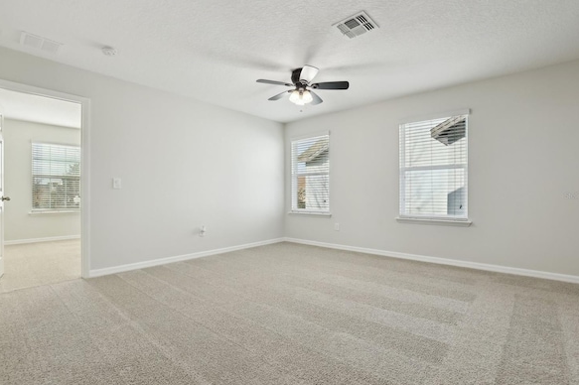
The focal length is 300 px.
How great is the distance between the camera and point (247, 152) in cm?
552

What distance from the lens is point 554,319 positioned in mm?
2455

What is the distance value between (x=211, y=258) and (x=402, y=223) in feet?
9.98

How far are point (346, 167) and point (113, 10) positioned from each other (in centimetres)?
396

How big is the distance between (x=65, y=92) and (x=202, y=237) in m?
2.62

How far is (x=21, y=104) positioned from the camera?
5013 millimetres

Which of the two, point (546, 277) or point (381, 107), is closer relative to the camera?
point (546, 277)

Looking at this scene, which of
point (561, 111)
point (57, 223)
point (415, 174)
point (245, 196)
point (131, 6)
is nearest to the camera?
point (131, 6)

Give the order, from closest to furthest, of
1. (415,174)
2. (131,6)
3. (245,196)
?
(131,6), (415,174), (245,196)

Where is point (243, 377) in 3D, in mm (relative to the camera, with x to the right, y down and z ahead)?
(-255, 1028, 1629)

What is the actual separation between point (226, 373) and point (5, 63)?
3.76 m

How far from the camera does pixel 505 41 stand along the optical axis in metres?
2.98

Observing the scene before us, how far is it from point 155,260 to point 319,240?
9.59ft

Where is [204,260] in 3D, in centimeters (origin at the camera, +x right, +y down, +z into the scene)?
(-130, 103, 444)

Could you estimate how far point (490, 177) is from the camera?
3.97 meters

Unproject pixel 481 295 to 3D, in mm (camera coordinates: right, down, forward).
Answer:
(1923, 1035, 3023)

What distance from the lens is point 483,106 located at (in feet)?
13.2

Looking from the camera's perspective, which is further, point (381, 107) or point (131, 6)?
point (381, 107)

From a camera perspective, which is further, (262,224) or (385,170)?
(262,224)

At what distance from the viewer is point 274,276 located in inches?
143

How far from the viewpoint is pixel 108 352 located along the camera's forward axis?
186 centimetres

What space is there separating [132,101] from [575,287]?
572 cm

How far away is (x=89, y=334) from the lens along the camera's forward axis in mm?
2108
